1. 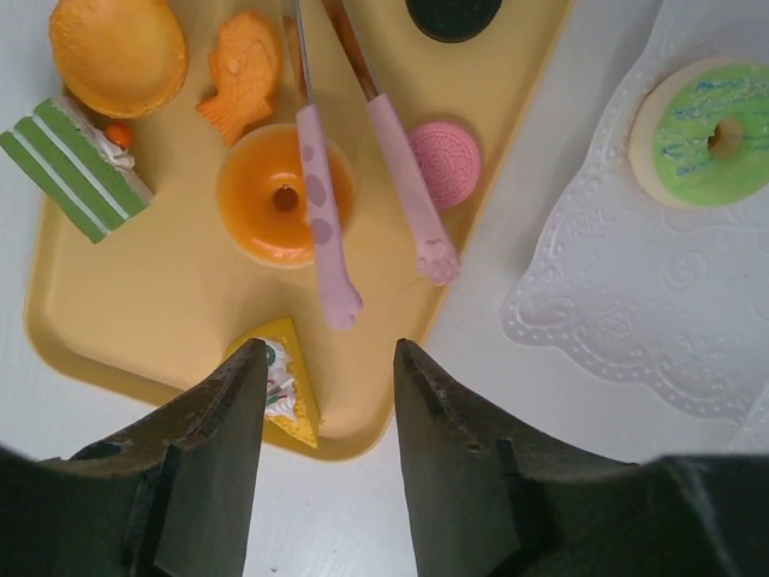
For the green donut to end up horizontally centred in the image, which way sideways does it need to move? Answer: left
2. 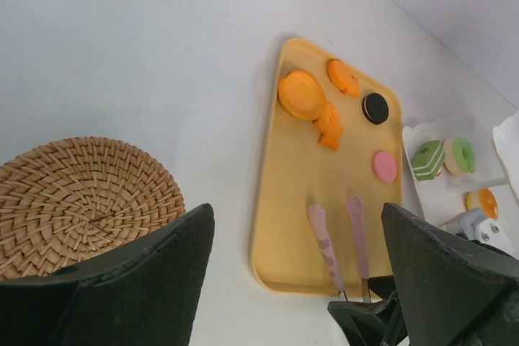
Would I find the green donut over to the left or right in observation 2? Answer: right
